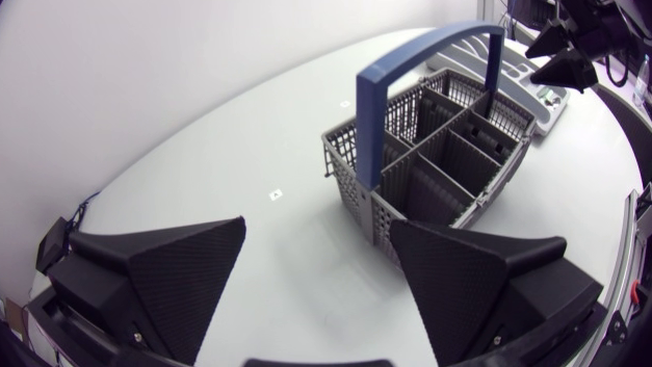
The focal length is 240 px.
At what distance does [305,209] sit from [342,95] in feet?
0.914

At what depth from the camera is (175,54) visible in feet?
1.362

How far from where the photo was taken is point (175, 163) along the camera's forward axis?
447 mm

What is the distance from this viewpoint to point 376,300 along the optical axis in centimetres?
23.0

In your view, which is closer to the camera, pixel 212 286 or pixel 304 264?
pixel 212 286

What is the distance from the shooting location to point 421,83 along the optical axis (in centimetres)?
26.6

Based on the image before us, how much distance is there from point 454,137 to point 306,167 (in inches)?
8.86

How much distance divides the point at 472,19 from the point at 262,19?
3.892 ft

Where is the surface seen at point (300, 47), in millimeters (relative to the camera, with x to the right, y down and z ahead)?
(-73, -389, 592)

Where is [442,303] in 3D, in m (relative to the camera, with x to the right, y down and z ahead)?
(0.040, 0.042, 0.067)

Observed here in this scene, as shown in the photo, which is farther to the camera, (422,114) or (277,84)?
(277,84)

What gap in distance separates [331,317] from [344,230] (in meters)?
0.110

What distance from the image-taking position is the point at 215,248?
7.6cm

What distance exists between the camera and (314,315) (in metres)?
0.232

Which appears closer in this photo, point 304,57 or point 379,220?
point 379,220

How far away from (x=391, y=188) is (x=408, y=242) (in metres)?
0.122

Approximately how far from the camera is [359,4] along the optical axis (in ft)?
1.915

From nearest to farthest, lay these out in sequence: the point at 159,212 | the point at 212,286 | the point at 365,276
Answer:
the point at 212,286 → the point at 365,276 → the point at 159,212

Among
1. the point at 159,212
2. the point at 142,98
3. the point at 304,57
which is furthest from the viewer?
the point at 304,57

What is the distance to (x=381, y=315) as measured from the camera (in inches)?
8.63

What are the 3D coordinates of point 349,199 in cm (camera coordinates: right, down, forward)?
(2.7, 1.8, 26.6)

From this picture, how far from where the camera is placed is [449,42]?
124 mm

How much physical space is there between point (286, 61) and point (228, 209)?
1.528 feet
